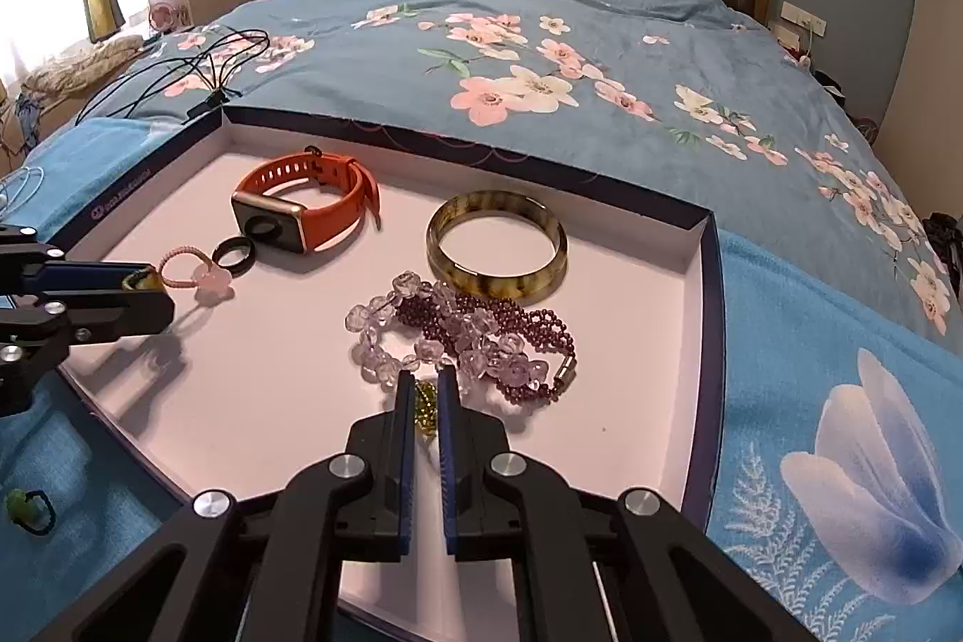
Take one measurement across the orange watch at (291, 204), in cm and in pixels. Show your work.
Actual span ≈ 6.9 cm
Endpoints: (238, 222), (374, 178)
Span in pixels = √((374 − 238)² + (222 − 178)²) = 143 px
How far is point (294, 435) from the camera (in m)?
0.136
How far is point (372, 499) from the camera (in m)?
0.072
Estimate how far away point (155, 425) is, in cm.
13.6
